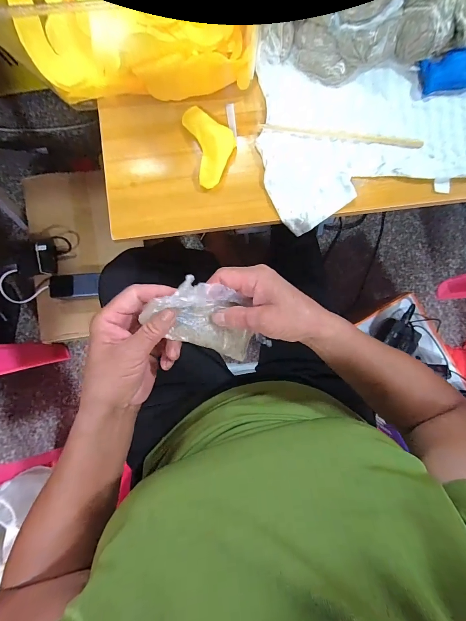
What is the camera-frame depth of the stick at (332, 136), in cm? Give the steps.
Edges: (260, 127), (422, 145)
Real size across the line of sight ≈ 22.4 cm
Size in pixels = √((422 − 260)² + (145 − 127)²) = 163 px
Focal length ≈ 280 px
Distance from the camera = focal length × real size / size in pixels = 280 × 22.4 / 163 = 38.5 cm
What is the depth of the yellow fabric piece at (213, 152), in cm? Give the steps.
Edges: (193, 106), (216, 186)
Real size across the line of sight ≈ 11.2 cm
Size in pixels = √((216 − 193)² + (186 − 106)²) = 83 px
Distance from the camera = focal length × real size / size in pixels = 280 × 11.2 / 83 = 37.8 cm
